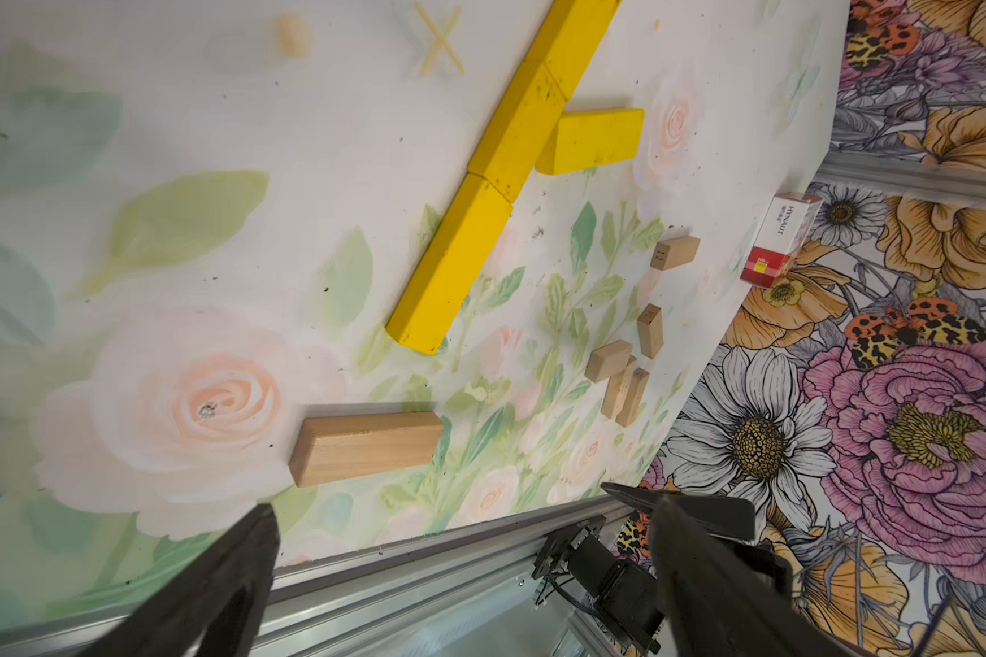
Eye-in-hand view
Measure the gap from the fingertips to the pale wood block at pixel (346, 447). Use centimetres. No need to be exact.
13 centimetres.
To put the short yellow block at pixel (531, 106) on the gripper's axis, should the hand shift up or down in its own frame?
Up.
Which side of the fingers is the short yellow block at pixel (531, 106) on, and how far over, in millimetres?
32 millimetres to the right.
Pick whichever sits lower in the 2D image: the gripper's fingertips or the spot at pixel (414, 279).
The gripper's fingertips.
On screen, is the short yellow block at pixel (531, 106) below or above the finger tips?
Above.
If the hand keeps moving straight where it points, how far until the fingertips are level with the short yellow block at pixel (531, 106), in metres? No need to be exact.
0.15 metres.
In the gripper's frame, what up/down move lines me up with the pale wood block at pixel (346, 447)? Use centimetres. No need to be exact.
6 centimetres down.
